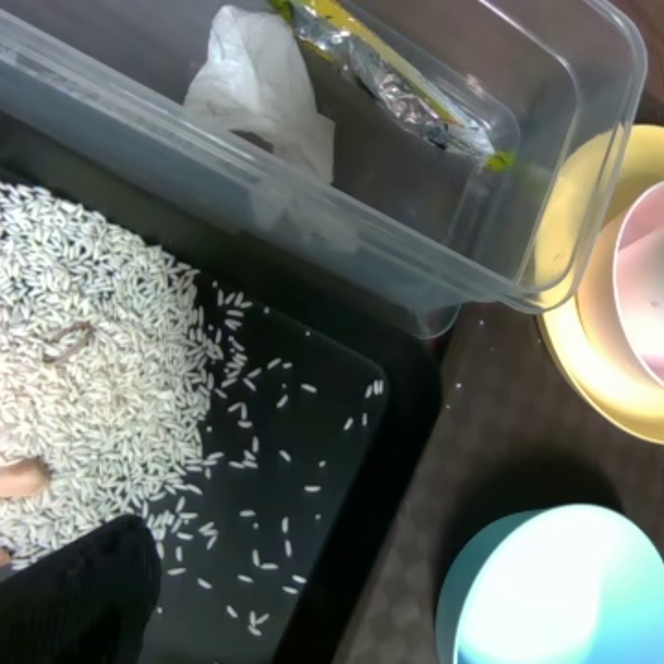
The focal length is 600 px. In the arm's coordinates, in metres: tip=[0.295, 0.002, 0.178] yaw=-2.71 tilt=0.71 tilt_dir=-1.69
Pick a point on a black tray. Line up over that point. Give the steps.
Black tray: pixel (310, 321)
Going straight down, the gripper lands at: (246, 459)
Offset right in the image ~ 0.026 m
Offset up in the image ~ 0.063 m
Image right, in the arm's axes = (cos(yaw), sin(yaw)) = (cos(-2.71), sin(-2.71)) = (-0.908, -0.418)
Image up, in the arm's axes = (-sin(yaw), cos(yaw)) = (0.418, -0.908)
Move = offset right * image right + offset up * image up = 0.026 * (-0.908, -0.418) + 0.063 * (0.418, -0.908) = (0.003, -0.068) m
Target = tip + move = (0.295, 0.002) + (0.003, -0.068) = (0.298, -0.066) m
Distance to move = sqrt(0.003**2 + (-0.068)**2) = 0.068 m
Lined up before moving (within 0.02 m)? 0.068 >= 0.02, so no
